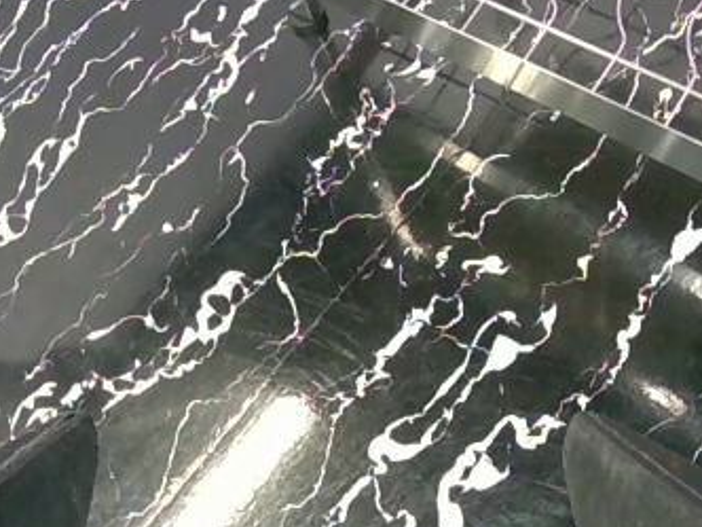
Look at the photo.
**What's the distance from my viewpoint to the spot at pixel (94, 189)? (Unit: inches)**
20.3 in from the camera.

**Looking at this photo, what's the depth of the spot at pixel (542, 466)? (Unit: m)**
0.395 m or so.

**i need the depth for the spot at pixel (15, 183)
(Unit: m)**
Depth: 0.533 m.

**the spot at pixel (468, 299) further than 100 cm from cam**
no

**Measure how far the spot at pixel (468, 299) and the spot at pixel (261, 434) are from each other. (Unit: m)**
Around 0.130 m, point to point.

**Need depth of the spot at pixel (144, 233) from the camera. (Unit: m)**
I'd say 0.496 m.

